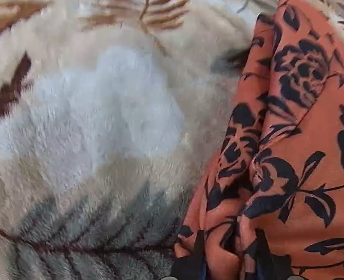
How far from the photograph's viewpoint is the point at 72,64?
0.518 ft

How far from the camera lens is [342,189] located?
0.110 metres

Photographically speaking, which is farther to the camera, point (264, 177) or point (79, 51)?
point (79, 51)

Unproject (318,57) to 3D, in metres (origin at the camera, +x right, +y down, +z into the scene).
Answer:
(0.100, -0.064, 0.142)

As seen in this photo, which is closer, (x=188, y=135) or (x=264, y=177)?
(x=264, y=177)

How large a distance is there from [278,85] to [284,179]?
0.192 ft

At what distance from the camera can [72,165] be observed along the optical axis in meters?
0.130

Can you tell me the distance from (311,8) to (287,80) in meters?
0.097

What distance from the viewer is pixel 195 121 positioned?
16.2cm

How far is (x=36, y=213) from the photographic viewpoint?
114mm

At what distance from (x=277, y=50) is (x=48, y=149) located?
15.7cm

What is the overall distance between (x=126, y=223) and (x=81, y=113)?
73 mm

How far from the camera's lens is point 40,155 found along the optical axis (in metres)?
0.129

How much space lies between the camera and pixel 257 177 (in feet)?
0.359

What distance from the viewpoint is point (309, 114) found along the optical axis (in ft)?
0.406

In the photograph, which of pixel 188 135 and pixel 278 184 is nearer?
pixel 278 184

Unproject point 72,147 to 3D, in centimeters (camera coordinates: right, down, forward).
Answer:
(-6.0, 0.3, 13.4)
